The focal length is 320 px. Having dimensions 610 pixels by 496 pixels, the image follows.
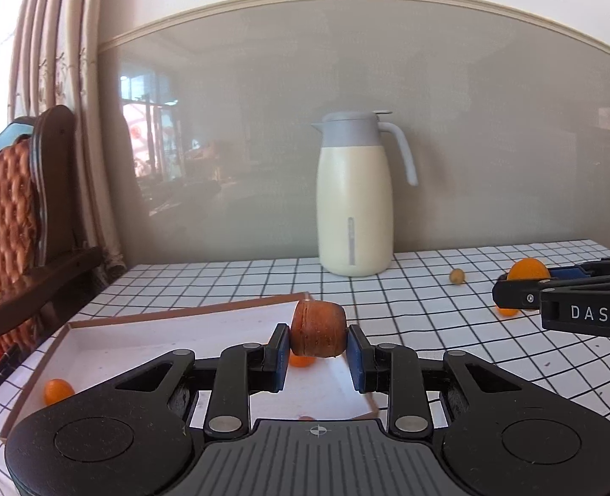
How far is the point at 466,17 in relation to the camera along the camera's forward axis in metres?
0.500

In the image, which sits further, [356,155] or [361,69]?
[361,69]

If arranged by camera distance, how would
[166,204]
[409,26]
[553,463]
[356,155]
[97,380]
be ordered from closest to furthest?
1. [553,463]
2. [97,380]
3. [356,155]
4. [409,26]
5. [166,204]

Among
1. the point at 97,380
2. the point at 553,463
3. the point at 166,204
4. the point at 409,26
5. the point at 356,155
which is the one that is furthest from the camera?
the point at 166,204

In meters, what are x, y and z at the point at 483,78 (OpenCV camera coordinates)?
(0.385, -0.375, 0.544)

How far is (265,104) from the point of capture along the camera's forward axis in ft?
1.979

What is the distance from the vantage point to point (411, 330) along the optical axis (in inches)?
14.80

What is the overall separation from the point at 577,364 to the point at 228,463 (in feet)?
1.289

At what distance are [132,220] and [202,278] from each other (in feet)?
0.920

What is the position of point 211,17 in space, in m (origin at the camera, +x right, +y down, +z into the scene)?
(-0.211, -0.507, 0.544)

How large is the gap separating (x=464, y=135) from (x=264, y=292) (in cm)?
51.7

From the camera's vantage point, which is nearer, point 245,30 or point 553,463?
point 553,463

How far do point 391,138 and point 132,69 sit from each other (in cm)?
61.5

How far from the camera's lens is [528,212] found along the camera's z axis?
62.1 cm

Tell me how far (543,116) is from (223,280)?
80.3cm

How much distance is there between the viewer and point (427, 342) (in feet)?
1.144

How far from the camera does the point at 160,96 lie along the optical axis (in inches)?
23.81

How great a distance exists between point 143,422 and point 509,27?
87.0cm

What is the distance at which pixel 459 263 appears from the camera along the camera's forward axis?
21.91 inches

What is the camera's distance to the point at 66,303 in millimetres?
519

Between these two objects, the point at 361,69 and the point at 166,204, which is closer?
the point at 361,69

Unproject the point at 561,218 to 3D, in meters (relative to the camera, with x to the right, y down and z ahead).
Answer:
(0.650, -0.080, 0.615)

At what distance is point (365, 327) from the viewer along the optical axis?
0.395 metres
